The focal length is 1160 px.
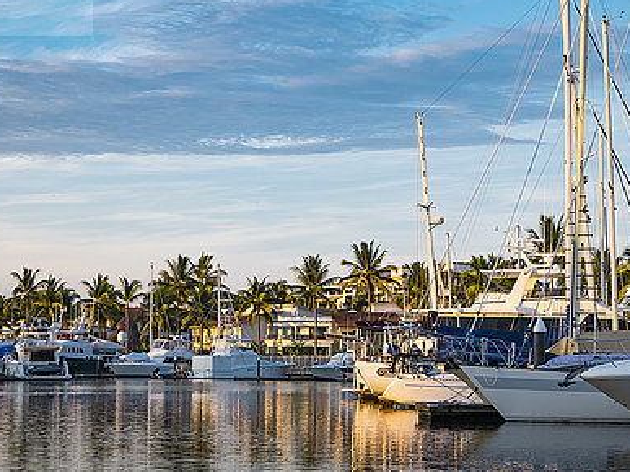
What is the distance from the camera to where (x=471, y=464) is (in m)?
27.3

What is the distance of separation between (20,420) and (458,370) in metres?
17.2

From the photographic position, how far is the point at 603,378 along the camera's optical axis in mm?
32004

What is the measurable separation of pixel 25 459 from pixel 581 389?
18.7 meters

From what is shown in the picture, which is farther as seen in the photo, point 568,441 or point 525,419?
point 525,419

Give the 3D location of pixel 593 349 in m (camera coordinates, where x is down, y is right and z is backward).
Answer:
(3.86, 9.49, -39.39)

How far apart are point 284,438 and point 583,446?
974 cm

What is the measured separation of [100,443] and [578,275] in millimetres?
20777

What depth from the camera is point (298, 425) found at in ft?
141

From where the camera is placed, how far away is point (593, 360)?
3686 cm

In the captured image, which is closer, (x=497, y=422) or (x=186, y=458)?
(x=186, y=458)

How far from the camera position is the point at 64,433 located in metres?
37.5

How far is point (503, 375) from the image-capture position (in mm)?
38906

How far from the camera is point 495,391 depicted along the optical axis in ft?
128

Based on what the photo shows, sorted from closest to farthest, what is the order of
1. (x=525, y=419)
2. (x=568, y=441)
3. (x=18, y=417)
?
1. (x=568, y=441)
2. (x=525, y=419)
3. (x=18, y=417)

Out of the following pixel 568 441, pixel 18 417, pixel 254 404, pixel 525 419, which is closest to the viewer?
pixel 568 441

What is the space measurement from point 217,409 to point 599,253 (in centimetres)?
1907

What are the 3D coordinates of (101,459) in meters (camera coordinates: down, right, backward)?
(5.49, -5.23, -28.56)

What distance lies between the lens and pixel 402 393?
158 ft

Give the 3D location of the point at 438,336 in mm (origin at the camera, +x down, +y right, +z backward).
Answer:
(4023, 4971, -46528)

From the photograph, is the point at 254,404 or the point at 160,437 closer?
the point at 160,437

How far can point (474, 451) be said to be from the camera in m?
30.7

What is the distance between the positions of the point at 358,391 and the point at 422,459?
124ft
